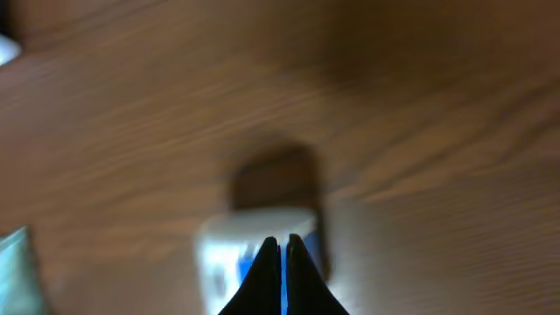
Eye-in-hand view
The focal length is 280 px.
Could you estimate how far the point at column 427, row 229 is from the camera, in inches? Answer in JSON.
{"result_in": 7.9}
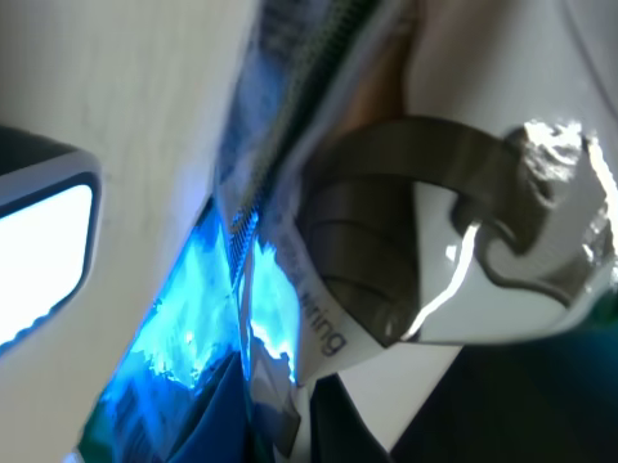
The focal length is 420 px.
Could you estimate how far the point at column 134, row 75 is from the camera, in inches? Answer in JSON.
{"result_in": 8.1}
